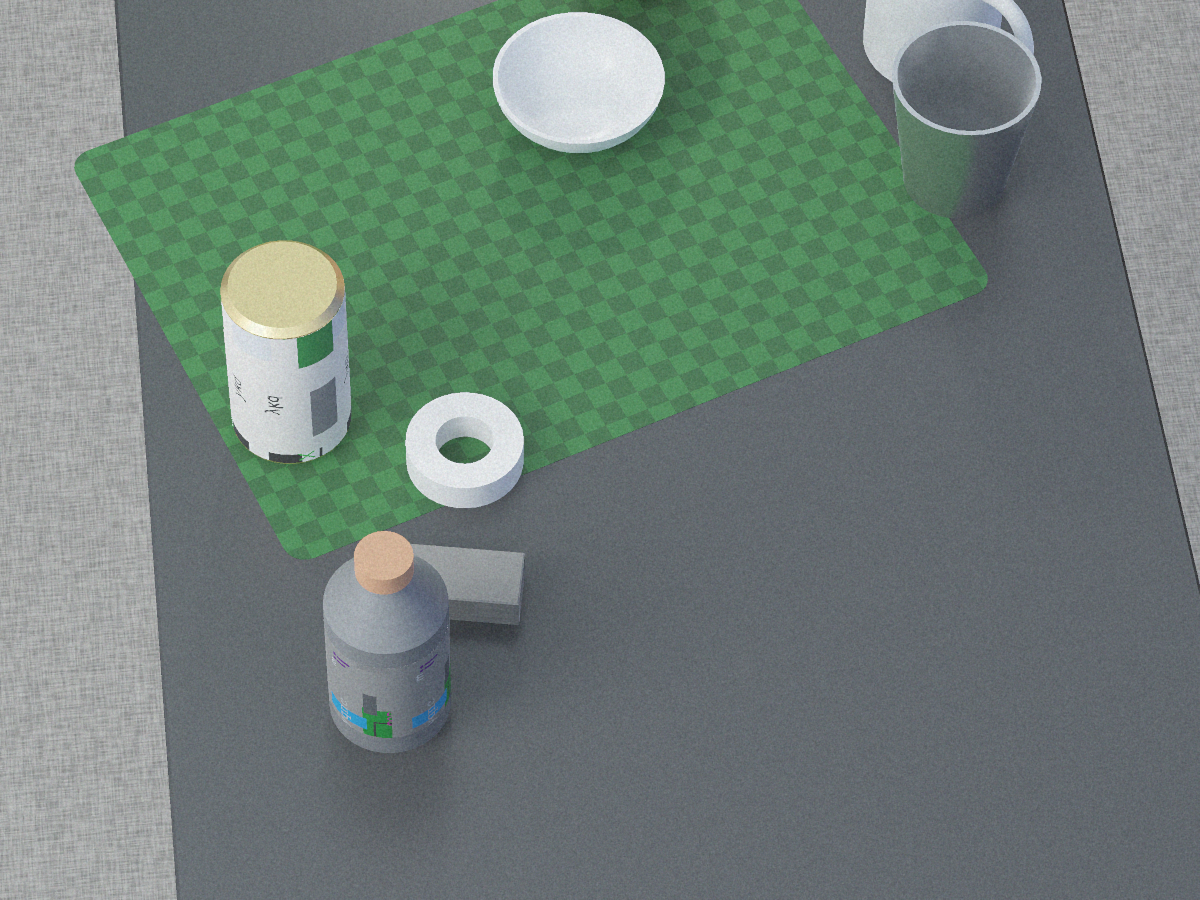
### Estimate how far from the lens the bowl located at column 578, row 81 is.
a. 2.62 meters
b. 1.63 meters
a. 2.62 meters

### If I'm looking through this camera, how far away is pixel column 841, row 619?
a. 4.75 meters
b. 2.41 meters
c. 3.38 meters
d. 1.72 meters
b. 2.41 meters

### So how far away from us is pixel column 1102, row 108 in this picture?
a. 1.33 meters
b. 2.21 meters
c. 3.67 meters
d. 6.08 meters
c. 3.67 meters

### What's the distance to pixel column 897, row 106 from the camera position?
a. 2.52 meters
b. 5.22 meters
a. 2.52 meters

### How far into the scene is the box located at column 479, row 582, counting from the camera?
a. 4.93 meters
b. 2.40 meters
b. 2.40 meters

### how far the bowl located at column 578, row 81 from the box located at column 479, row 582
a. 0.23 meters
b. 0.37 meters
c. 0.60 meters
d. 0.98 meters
b. 0.37 meters

